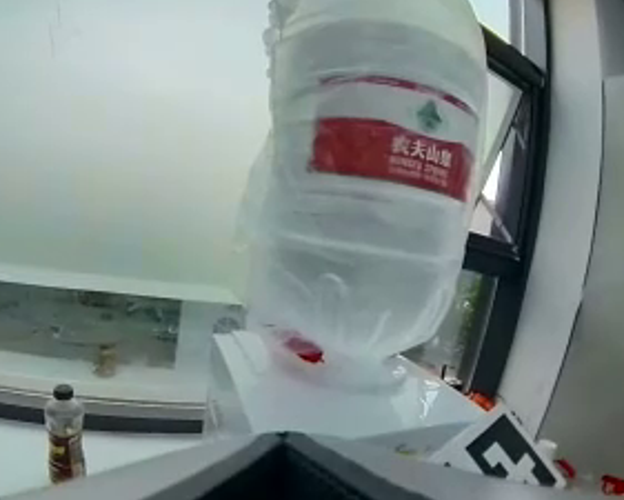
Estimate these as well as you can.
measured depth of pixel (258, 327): 33.6 cm
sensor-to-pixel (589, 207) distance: 110.1 cm
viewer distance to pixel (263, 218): 34.3 cm
